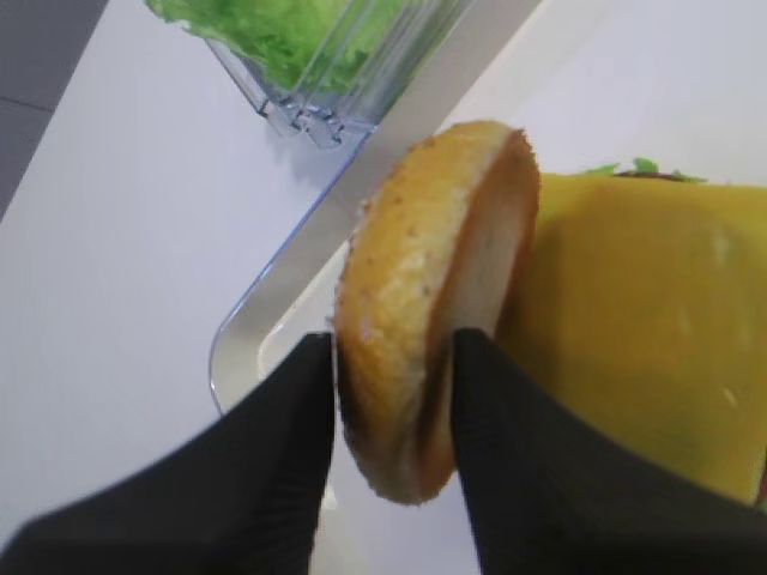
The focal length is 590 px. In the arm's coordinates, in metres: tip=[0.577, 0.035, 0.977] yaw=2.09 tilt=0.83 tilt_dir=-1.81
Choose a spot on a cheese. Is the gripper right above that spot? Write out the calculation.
Cheese: pixel (635, 325)
Spot straight below the gripper: (390, 395)
Offset right in the picture ≈ 0.032 m
Offset up in the picture ≈ 0.015 m
Picture right, in the arm's axes = (cos(yaw), sin(yaw)) = (cos(2.09), sin(2.09)) = (-0.496, 0.868)
Picture up, in the arm's axes = (-sin(yaw), cos(yaw)) = (-0.868, -0.496)
Move = offset right × picture right + offset up × picture up = 0.032 × (-0.496, 0.868) + 0.015 × (-0.868, -0.496) = (-0.029, 0.020) m
New position = tip + move = (0.577, 0.035) + (-0.029, 0.020) = (0.548, 0.055) m
Length of the move = √((-0.029)² + 0.020²) = 0.035 m
Lined up (within 0.02 m)? 0.035 ≥ 0.02, so no
